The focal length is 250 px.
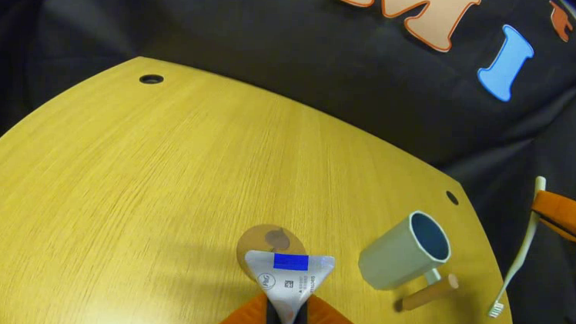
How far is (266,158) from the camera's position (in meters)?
0.39

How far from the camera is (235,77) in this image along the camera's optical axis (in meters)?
0.58

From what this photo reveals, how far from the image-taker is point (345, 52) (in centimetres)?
51.4

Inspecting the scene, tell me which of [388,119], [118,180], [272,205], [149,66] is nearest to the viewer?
[118,180]

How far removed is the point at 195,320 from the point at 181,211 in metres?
0.14

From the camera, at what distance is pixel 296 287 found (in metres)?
0.12

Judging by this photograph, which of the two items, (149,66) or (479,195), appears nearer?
(149,66)

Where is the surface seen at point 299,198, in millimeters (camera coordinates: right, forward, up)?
(17, 348, -58)

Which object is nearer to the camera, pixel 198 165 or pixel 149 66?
pixel 198 165

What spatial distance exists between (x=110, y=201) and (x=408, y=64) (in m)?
0.65

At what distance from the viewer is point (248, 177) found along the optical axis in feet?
1.12

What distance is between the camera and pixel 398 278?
23.3 cm

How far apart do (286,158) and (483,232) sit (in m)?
0.62

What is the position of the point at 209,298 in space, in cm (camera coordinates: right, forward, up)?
(-7.5, 18.5, -13.9)

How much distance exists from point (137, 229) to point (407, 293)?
35.6 cm

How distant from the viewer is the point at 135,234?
20.6cm

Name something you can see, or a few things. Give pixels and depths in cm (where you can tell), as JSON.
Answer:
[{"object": "desktop", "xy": [107, 208], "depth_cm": 21.2}, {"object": "round coaster", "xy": [261, 242], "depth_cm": 25.9}, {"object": "toothbrush", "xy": [529, 232]}, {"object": "cup", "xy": [404, 251], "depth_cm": 22.0}]

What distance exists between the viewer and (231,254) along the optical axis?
0.23m
